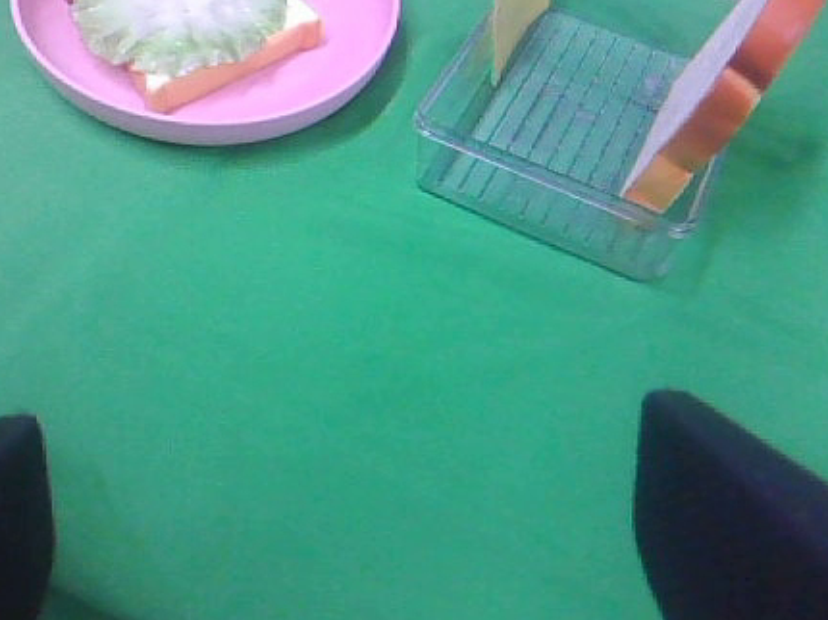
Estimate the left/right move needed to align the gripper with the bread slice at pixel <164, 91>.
7.4 centimetres to the left, approximately.
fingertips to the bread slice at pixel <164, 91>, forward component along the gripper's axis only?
Still 37.2 centimetres.
